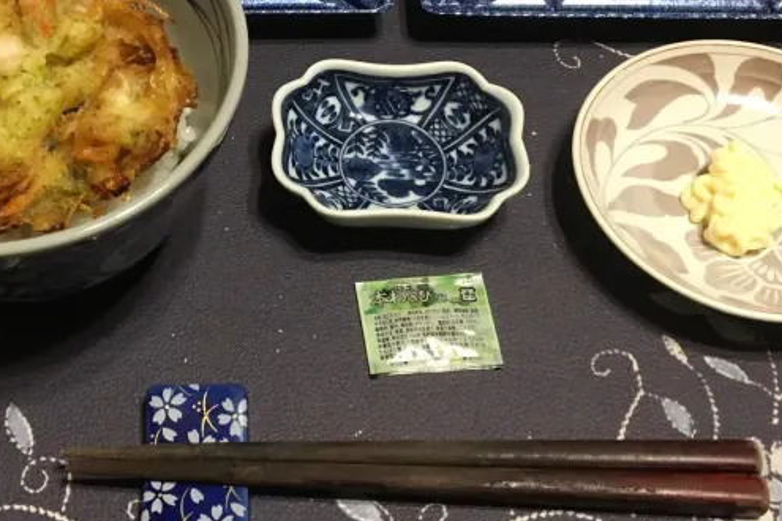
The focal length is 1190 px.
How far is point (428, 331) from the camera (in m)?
0.441
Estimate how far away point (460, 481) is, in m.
0.397
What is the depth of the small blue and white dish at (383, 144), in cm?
49.0
